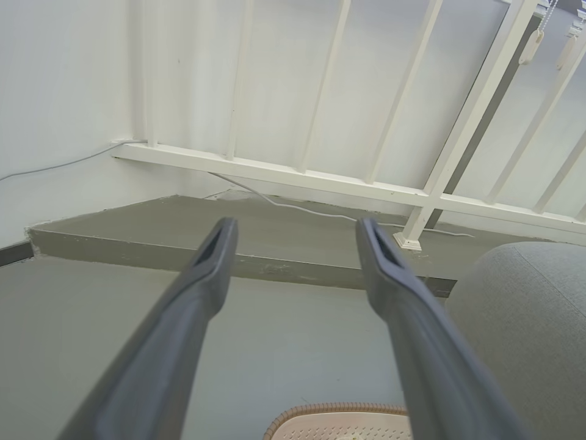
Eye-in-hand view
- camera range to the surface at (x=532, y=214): 91 centimeters
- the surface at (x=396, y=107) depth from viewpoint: 71 centimeters
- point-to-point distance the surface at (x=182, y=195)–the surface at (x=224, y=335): 46 centimeters
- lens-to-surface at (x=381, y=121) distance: 95 centimeters
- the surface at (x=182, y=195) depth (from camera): 90 centimeters
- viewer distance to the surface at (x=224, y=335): 62 centimeters
